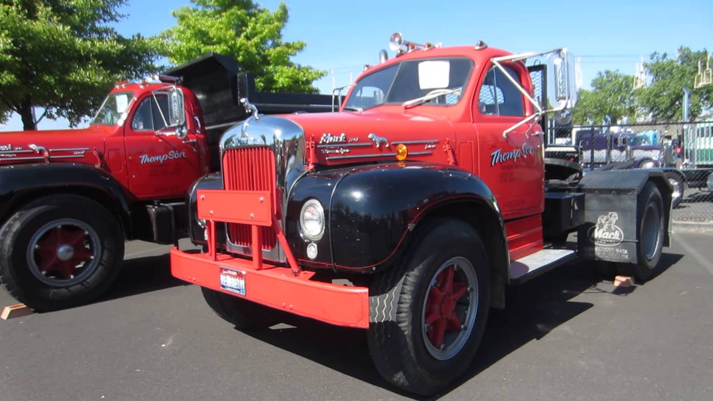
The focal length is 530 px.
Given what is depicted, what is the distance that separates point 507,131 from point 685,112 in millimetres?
25405

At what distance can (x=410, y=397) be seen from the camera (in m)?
3.12

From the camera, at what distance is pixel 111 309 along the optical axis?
201 inches

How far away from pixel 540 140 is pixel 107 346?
4.05m

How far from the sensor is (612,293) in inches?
210

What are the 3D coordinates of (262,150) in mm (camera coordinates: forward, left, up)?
(3297, 587, 310)

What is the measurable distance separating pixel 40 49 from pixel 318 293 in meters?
9.06

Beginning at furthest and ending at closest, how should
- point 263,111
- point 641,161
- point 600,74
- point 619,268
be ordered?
point 600,74 → point 641,161 → point 263,111 → point 619,268

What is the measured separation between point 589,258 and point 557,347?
1.96 m

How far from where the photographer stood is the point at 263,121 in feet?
11.0

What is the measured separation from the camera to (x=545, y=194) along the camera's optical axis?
537cm

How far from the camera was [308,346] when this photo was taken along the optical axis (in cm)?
402

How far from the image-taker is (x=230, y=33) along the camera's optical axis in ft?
49.4

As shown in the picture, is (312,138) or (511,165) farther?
(511,165)

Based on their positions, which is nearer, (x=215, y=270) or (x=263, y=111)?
(x=215, y=270)

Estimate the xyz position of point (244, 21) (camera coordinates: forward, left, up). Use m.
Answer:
(15.91, 3.37, 5.36)

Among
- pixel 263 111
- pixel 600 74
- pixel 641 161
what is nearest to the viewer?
pixel 263 111

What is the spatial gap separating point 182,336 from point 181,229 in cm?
190

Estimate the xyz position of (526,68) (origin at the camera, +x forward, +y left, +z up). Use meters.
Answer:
(4.91, -1.57, 1.22)

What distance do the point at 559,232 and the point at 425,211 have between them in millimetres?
2692

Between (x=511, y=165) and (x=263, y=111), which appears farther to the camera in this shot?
(x=263, y=111)

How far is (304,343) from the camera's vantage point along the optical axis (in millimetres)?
4082

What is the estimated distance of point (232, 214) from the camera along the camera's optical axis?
3305mm
